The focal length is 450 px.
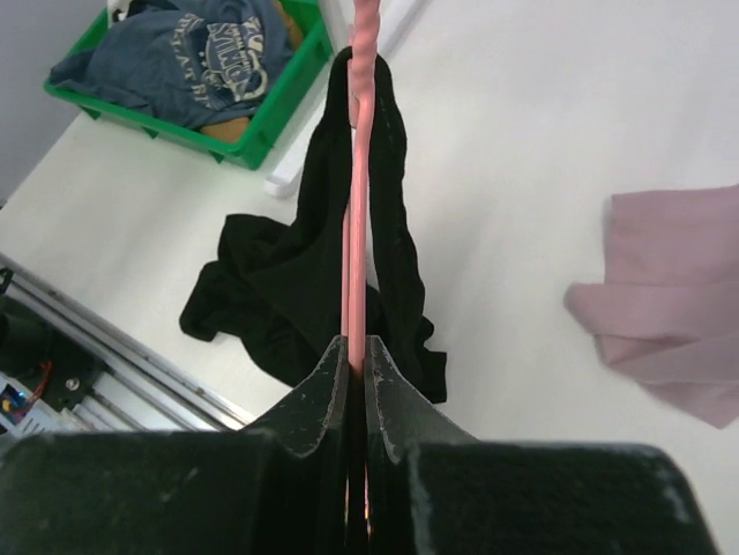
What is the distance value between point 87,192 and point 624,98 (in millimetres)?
697

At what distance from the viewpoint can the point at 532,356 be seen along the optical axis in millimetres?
421

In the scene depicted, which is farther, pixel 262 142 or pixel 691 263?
pixel 262 142

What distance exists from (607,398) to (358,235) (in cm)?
35.4

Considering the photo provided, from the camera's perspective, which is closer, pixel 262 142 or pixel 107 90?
pixel 262 142

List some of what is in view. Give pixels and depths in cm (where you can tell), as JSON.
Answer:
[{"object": "strap", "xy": [387, 139]}, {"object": "green bin", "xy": [271, 110], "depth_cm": 53.6}]

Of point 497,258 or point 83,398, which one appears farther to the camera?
point 83,398

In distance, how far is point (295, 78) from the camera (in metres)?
0.56

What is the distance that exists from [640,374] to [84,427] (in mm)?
556

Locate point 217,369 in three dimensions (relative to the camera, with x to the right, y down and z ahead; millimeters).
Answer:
(-164, 95, 486)

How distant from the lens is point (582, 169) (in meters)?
0.48

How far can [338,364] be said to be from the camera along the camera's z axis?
0.11m

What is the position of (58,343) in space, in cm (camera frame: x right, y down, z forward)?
(-36.8, 7.4, 52.9)

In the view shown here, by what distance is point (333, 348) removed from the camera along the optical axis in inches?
4.99

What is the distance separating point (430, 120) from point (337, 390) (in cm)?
50.6

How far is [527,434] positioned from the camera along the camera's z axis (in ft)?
1.31

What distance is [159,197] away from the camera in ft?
1.95

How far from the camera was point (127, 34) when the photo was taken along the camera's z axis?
621 millimetres
